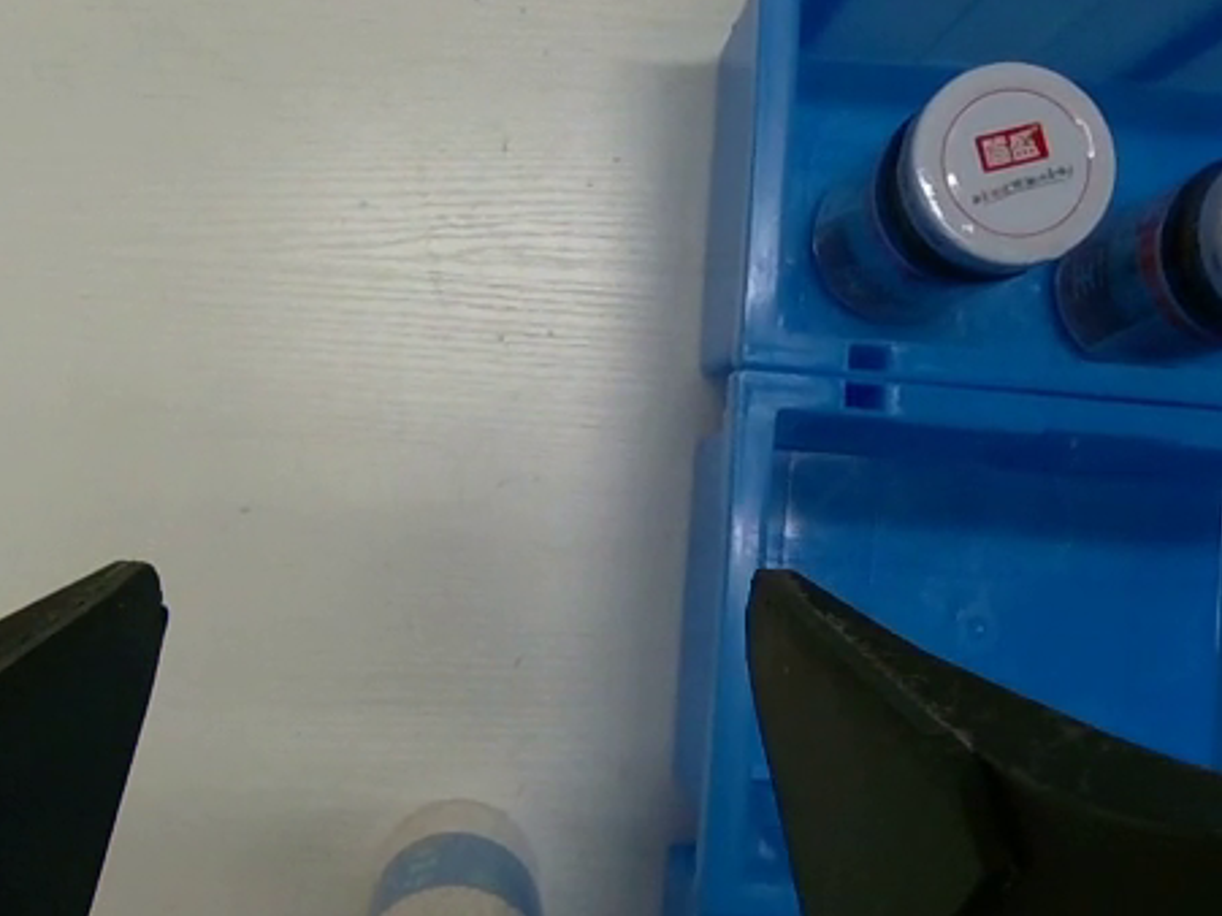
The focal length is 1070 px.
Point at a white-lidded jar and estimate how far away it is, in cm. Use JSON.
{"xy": [990, 182], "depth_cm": 30.9}
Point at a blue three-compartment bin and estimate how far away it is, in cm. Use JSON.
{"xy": [1136, 543], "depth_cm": 40.1}
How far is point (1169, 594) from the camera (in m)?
0.400
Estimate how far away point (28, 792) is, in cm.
11.0
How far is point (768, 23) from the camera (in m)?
0.298
